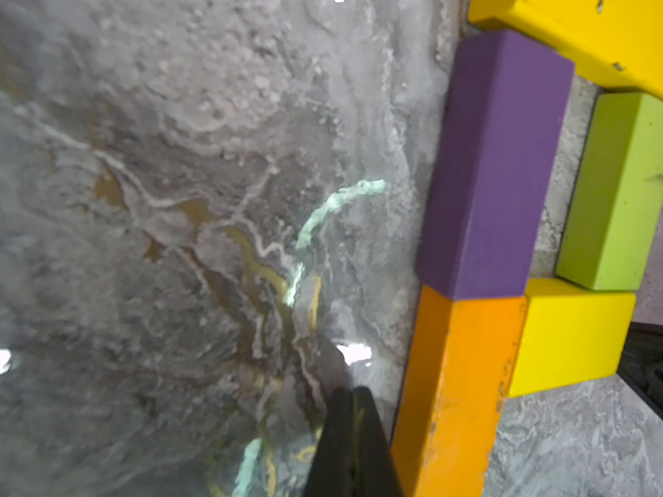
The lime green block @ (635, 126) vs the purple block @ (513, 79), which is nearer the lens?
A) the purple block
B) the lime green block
A) the purple block
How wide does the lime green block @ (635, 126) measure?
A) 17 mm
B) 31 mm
B) 31 mm
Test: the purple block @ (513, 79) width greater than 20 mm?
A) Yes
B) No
A) Yes
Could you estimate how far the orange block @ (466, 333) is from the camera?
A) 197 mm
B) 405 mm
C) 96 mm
C) 96 mm
